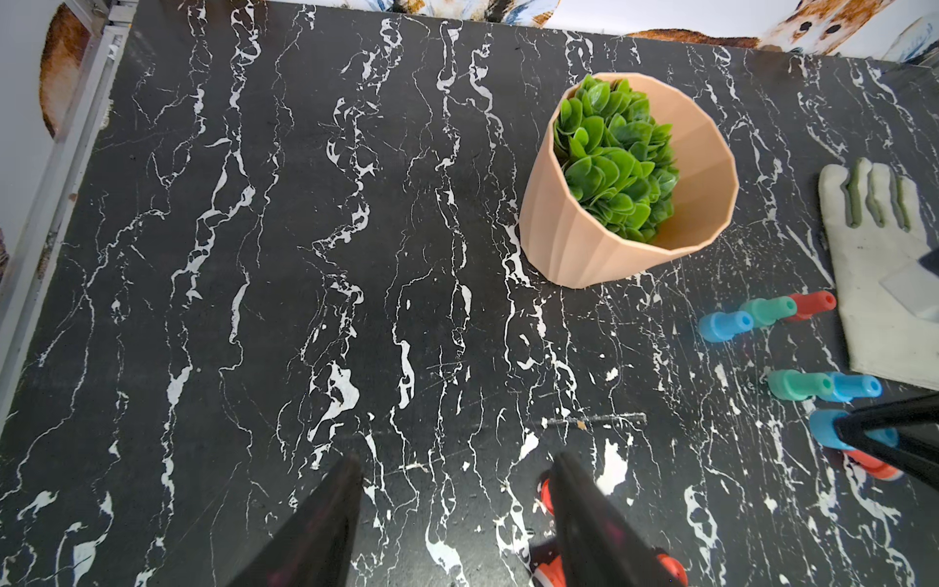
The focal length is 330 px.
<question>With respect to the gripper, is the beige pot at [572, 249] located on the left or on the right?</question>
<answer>Right.</answer>
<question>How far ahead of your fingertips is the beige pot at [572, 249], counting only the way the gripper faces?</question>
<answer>15.8 centimetres.</answer>
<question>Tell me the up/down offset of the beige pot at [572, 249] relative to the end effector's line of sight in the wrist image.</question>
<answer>Up: 0.4 centimetres.</answer>
